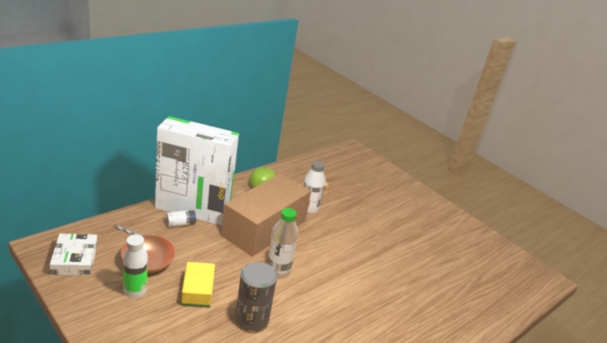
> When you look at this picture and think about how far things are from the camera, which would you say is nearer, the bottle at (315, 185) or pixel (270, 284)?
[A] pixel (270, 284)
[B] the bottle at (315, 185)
[A] pixel (270, 284)
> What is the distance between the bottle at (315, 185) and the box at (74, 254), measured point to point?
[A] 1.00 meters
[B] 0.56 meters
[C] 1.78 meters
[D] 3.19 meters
[B] 0.56 meters
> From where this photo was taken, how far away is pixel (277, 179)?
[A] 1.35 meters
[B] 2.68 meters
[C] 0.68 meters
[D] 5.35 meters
[A] 1.35 meters
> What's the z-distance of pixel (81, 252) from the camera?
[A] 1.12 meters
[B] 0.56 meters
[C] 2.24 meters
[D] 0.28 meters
[A] 1.12 meters
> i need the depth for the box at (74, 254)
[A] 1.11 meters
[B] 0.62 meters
[A] 1.11 meters
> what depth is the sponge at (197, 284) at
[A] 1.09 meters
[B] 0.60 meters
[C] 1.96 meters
[A] 1.09 meters
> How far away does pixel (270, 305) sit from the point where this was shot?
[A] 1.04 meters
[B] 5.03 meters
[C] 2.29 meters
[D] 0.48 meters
[A] 1.04 meters
